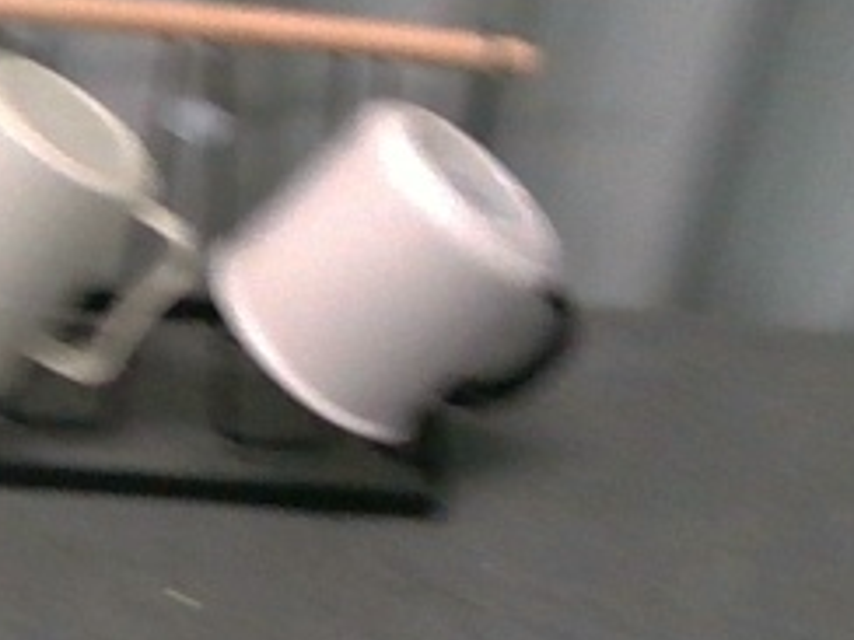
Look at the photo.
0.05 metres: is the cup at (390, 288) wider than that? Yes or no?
yes
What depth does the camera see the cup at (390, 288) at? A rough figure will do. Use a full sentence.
The cup at (390, 288) sits 0.46 metres from the camera.
